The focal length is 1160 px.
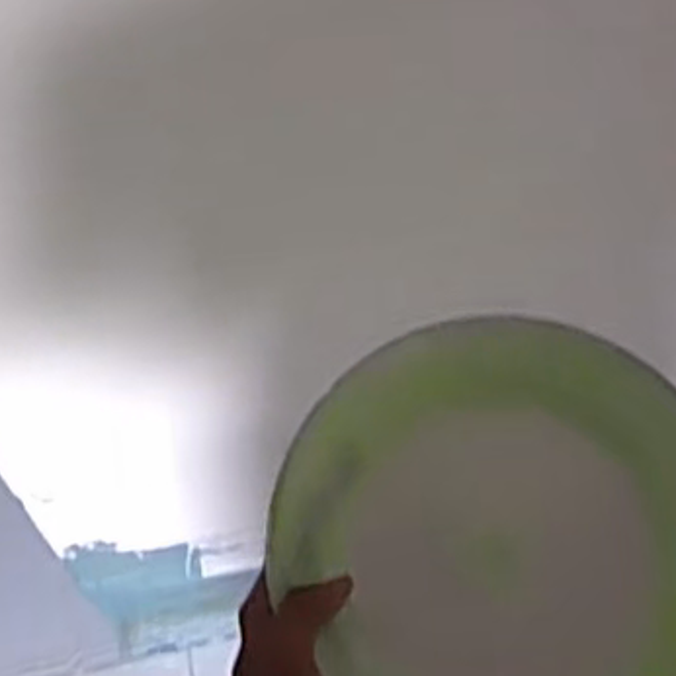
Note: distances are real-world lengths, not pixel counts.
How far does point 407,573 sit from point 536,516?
6.6 cm

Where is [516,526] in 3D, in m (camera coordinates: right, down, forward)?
(0.084, 0.088, 0.551)

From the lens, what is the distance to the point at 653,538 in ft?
1.78

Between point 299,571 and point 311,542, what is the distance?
0.01m

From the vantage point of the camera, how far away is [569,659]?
533mm

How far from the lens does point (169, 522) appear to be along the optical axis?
115.0 centimetres

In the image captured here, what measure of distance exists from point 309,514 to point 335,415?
4.8cm

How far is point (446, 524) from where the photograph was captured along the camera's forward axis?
1.810ft

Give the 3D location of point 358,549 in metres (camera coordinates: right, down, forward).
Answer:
(0.010, 0.097, 0.542)

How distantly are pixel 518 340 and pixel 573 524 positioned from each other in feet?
0.30

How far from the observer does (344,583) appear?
0.53 metres

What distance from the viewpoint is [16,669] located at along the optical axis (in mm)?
1572

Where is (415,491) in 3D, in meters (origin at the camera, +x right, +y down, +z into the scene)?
(0.037, 0.072, 0.554)

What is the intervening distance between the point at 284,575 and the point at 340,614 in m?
0.03

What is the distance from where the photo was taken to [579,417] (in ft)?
1.83

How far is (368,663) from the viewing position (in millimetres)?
526

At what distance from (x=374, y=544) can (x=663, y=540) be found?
133 mm

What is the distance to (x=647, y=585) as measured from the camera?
0.54 m
